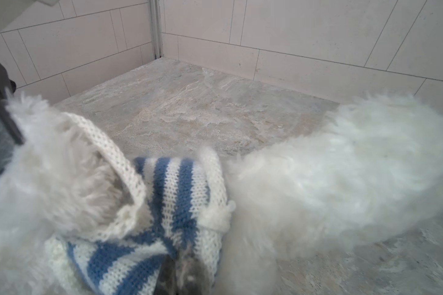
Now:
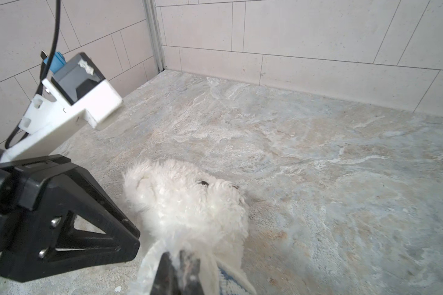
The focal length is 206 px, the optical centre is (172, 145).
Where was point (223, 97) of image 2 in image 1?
[216, 87]
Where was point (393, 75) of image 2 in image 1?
[381, 80]
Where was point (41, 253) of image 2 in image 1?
moved
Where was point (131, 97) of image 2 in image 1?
[124, 77]
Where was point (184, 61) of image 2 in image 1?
[182, 50]
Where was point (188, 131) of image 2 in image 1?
[177, 113]
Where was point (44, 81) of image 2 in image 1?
moved
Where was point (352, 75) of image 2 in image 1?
[343, 77]
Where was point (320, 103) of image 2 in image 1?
[310, 101]
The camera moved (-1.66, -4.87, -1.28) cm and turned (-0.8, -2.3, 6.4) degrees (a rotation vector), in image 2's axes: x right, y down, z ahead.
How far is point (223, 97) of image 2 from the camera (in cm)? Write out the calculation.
Same point in image 1: (216, 87)
Lens distortion: small
Corrected for the turn = (216, 87) rotated by (0.8, 2.3, -6.4) degrees = (218, 78)
Disparity in y = 78 - 97 = -19 px
Pixels from centre = 78 - 145 = -67 px
Depth = (focal length · move down - pixels from centre · move ahead) / disparity = (206 · (-4.87) - (-67) · (-1.28)) / (-19) = (-1003.22 - 85.76) / (-19) = -1088.98 / (-19) = 57.3 cm
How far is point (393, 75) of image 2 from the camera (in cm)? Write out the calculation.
Same point in image 1: (381, 80)
Lens distortion: small
Corrected for the turn = (381, 80) rotated by (0.8, 2.3, -6.4) degrees = (390, 49)
Disparity in y = 49 - 75 = -26 px
Pixels from centre = 49 - 145 = -96 px
Depth = (focal length · move down - pixels from centre · move ahead) / disparity = (206 · (-4.87) - (-96) · (-1.28)) / (-26) = (-1003.22 - 122.88) / (-26) = -1126.1 / (-26) = 43.3 cm
